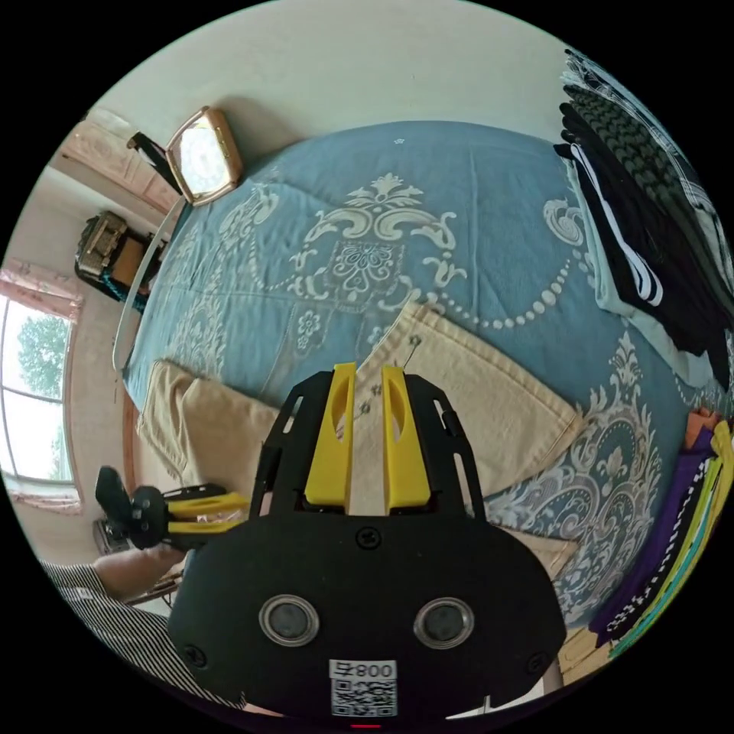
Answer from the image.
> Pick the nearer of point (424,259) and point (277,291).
Point (424,259) is nearer the lens.
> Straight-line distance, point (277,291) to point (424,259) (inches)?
10.5 inches or so.
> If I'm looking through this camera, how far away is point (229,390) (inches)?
The depth is 12.4 inches.
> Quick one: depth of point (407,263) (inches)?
That's 11.5 inches.
